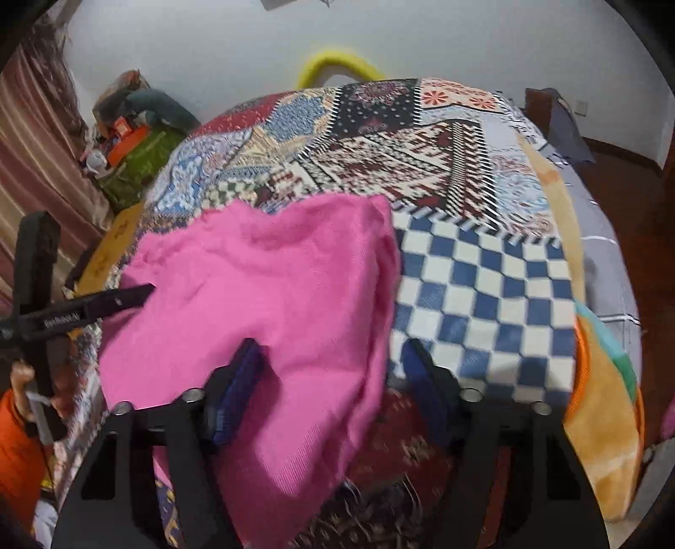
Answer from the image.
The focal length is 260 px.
The spot at pixel x=287, y=195 sits 8.5 inches from the camera.
The distance between the camera and the spot at pixel x=487, y=262 comes out to 4.9 inches.
From the lens, the spot at pixel x=318, y=357 is about 4.1 inches away.
The depth of the spot at pixel x=243, y=463 is 3.0 inches.
From the spot at pixel x=125, y=229 to the spot at pixel x=435, y=412 it is 33.8 inches.
How much farther the spot at pixel x=454, y=367 is than the spot at pixel x=435, y=412 from the camera: 1.2 inches.
The photo places the spot at pixel x=125, y=229 at a depth of 23.5 inches.
Measured in 3D, the distance from the spot at pixel x=318, y=357 to the spot at pixel x=243, y=463 is 2.1 inches.
